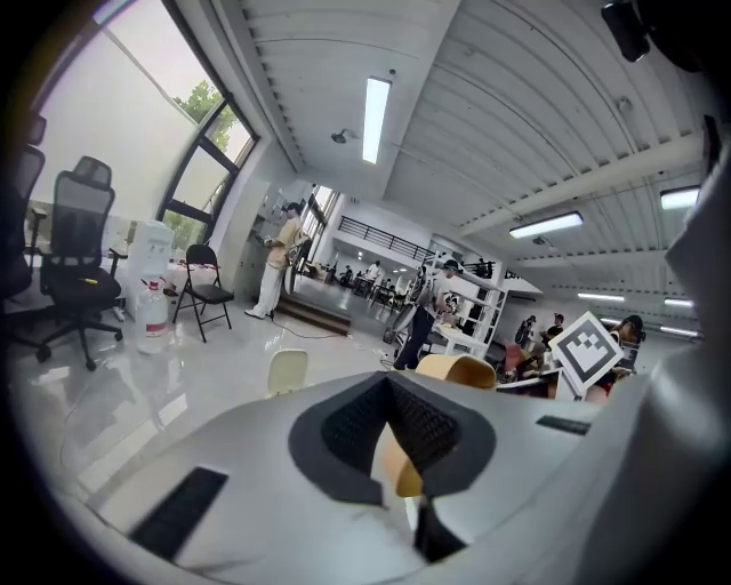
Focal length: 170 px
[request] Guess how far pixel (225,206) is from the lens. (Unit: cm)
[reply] 187.3
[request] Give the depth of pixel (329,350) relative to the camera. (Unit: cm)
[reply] 207.2
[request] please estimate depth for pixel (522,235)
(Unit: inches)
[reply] 82.7
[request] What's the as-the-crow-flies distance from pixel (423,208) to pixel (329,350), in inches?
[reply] 123.1
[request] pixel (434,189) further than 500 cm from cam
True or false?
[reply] false
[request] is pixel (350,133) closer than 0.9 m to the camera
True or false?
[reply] false
